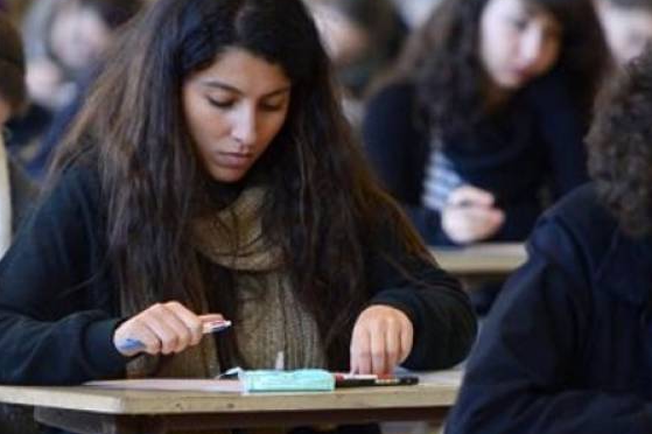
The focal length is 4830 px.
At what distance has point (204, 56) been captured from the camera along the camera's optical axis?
768 cm

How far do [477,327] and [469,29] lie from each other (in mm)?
3997

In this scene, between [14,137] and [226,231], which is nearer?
[226,231]

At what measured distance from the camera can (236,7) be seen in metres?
7.69

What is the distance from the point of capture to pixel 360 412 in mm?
7152

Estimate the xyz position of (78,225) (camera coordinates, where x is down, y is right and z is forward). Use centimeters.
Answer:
(1, -39, 762)

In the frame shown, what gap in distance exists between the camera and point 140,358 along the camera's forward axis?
25.3 feet

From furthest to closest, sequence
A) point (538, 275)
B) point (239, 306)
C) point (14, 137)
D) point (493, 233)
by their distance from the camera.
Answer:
point (14, 137)
point (493, 233)
point (239, 306)
point (538, 275)

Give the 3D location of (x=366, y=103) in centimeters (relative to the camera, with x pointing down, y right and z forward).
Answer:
(-28, 10, 1195)

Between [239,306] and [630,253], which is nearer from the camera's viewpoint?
[630,253]

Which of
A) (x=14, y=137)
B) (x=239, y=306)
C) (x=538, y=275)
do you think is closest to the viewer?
(x=538, y=275)

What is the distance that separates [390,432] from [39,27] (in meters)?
3.68

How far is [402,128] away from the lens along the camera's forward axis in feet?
38.4

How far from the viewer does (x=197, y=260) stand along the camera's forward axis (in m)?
7.71

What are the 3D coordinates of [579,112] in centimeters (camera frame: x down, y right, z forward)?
(-26, 63, 1198)

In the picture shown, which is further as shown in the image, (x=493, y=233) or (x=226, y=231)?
(x=493, y=233)

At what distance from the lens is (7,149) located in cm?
1026

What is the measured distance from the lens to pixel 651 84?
645 centimetres

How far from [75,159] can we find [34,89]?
812cm

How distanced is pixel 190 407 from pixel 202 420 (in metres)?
0.08

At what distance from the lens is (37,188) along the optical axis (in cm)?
952

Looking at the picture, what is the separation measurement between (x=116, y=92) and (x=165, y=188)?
262 millimetres

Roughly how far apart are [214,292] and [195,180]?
0.19 meters
